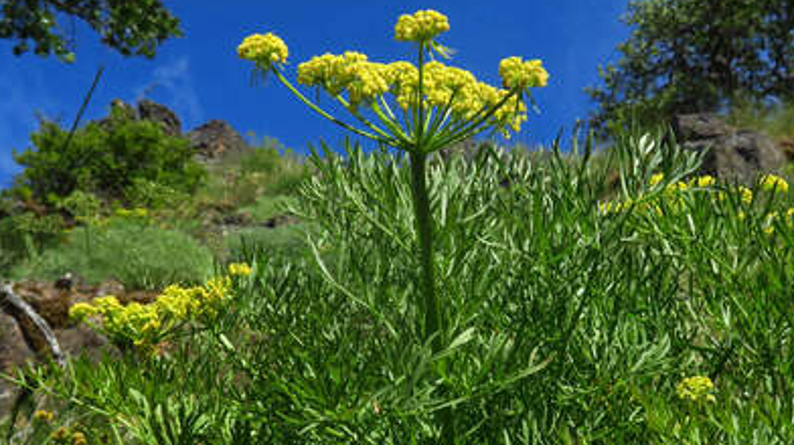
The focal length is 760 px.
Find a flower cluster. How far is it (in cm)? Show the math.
Position in the image: (410, 79)
Edges: (240, 51), (543, 83)
Apparent size = √((543 - 240)² + (83 - 51)²) = 305 px
Real size ≈ 15.0 cm
Depth = focal length × real size / apparent size = 760 × 15.0 / 305 = 37.4 cm
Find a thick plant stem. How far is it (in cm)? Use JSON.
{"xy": [430, 302], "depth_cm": 36.9}
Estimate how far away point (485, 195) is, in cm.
46.6
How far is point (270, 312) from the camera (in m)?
0.462
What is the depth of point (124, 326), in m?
0.458
